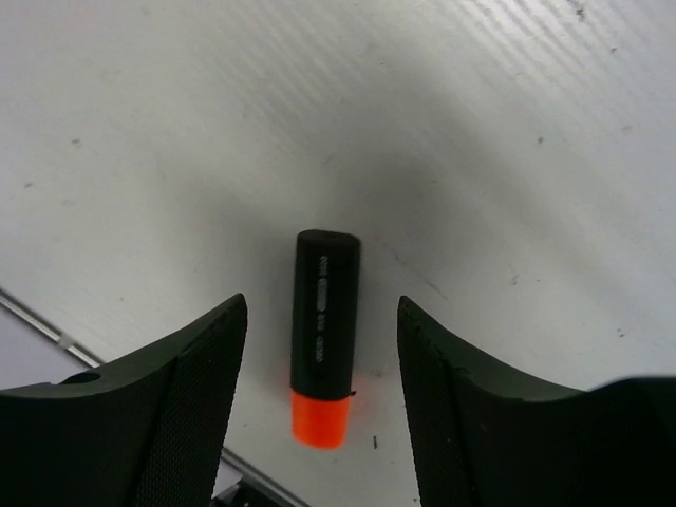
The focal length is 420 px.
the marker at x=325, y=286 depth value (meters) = 0.154
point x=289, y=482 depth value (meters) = 0.237
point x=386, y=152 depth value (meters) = 0.140
